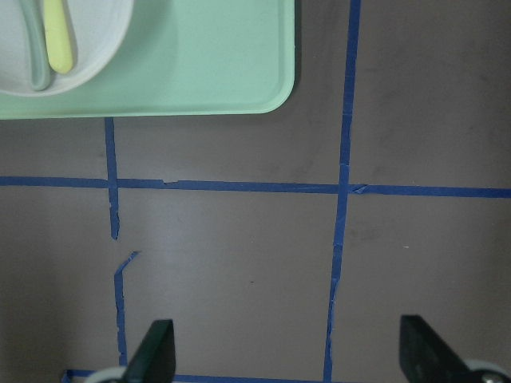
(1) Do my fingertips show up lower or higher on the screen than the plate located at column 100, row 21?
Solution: lower
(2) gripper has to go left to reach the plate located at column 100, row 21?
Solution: yep
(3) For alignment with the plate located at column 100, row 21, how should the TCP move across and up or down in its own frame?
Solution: 16.4 cm left; 20.0 cm up
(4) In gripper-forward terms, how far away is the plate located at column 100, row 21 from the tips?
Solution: 21.4 cm
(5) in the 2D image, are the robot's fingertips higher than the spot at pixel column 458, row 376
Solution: yep
